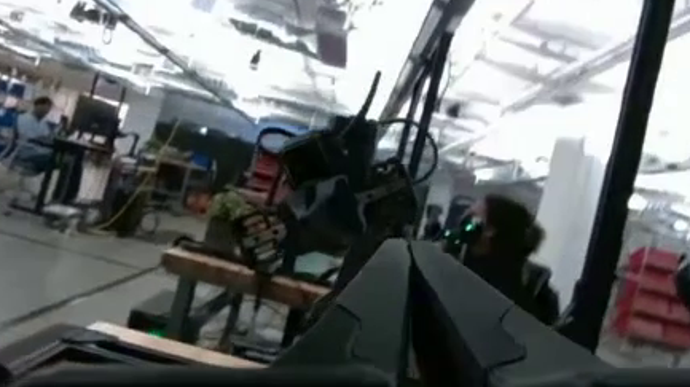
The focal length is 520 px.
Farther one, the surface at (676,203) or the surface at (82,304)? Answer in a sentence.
Checking the surface at (676,203) against the surface at (82,304), the farther from the camera turns out to be the surface at (676,203).

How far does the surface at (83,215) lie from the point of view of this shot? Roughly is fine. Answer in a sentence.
The camera sees the surface at (83,215) at a depth of 5.5 meters.

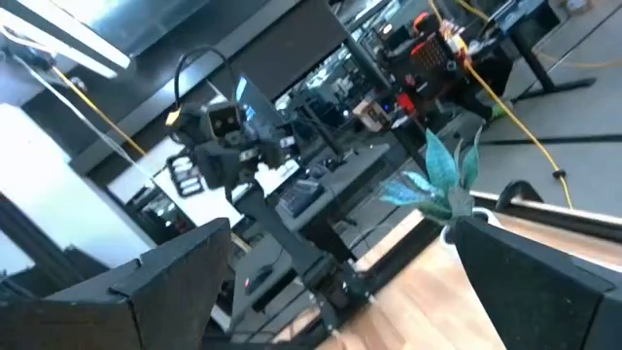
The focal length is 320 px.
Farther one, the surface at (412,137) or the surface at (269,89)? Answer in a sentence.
Checking the surface at (412,137) against the surface at (269,89), the farther from the camera turns out to be the surface at (269,89).

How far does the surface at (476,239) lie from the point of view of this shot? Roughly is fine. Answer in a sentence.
The camera sees the surface at (476,239) at a depth of 0.1 meters.

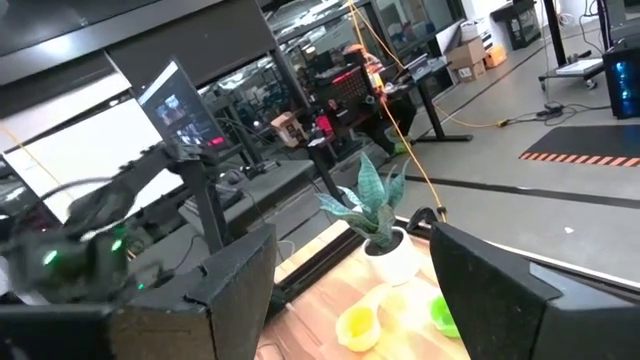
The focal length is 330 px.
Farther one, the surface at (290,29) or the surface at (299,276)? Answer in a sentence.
Checking the surface at (290,29) against the surface at (299,276), the farther from the camera turns out to be the surface at (290,29).

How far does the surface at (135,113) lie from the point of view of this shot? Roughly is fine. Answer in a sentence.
The camera sees the surface at (135,113) at a depth of 3.1 meters.

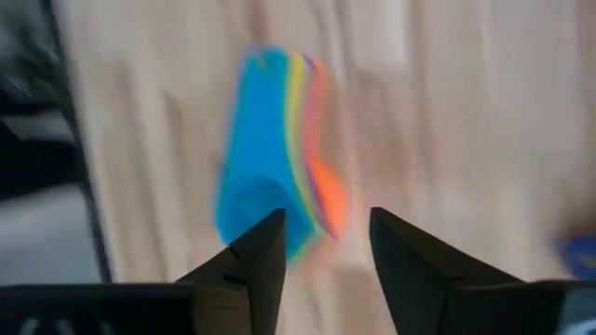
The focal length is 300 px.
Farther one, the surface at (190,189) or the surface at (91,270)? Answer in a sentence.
Checking the surface at (190,189) against the surface at (91,270), the farther from the camera turns out to be the surface at (91,270).

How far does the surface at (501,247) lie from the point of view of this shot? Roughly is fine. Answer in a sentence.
The camera sees the surface at (501,247) at a depth of 0.2 meters.

